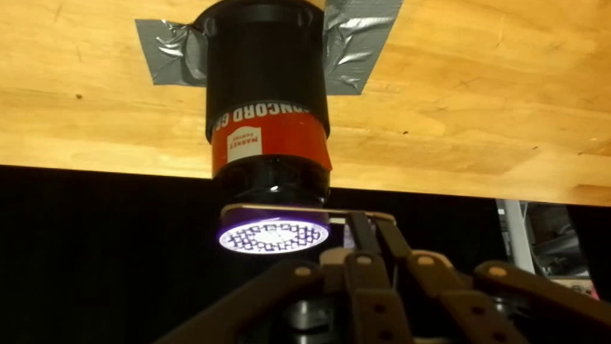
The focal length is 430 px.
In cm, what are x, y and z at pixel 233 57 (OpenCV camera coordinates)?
(-4.3, -6.8, 25.9)

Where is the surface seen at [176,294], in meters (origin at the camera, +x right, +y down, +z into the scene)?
(-0.192, 0.183, 0.640)

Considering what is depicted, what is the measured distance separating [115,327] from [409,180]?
0.459 m

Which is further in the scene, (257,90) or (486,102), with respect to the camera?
(486,102)

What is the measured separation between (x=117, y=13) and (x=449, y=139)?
349 millimetres

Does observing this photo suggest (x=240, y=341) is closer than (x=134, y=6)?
Yes

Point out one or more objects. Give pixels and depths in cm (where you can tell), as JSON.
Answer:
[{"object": "bottle", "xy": [272, 139], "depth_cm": 23.5}, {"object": "thin pale elastic", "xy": [338, 212]}]

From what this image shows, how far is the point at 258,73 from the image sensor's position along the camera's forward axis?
0.829 ft

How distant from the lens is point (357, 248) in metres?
0.139

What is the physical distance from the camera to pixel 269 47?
10.24 inches

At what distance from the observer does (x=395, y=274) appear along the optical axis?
136 mm

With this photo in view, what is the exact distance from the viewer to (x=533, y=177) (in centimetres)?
60.5

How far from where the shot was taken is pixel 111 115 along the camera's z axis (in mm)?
376

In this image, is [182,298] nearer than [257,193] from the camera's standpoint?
No

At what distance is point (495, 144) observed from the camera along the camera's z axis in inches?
19.52

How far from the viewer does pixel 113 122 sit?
15.23 inches

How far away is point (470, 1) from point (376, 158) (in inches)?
9.71

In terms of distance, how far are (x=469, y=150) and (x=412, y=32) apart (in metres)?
0.239
